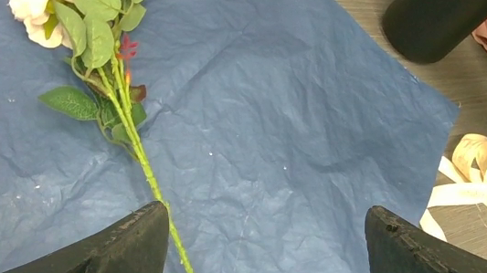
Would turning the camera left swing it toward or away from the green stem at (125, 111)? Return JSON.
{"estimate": "toward"}
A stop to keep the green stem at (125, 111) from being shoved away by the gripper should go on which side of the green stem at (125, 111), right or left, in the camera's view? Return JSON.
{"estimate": "left"}
